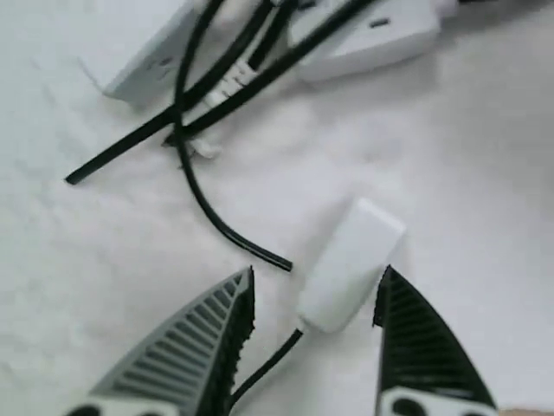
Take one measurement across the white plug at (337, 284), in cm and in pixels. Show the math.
True span ≈ 5.6 cm
Edges: (312, 326), (384, 210)
Span in pixels = sqrt((384 - 312)^2 + (326 - 210)^2) = 137 px
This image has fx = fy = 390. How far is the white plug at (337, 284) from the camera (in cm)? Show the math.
Depth = focal length * true span / span in pixels = 390 * 5.6 / 137 = 15.9 cm
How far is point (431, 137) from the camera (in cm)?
14.4
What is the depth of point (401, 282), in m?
0.118
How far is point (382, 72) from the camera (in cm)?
14.5
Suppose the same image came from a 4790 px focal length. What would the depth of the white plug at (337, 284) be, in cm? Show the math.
Depth = focal length * true span / span in pixels = 4790 * 5.6 / 137 = 195.8 cm
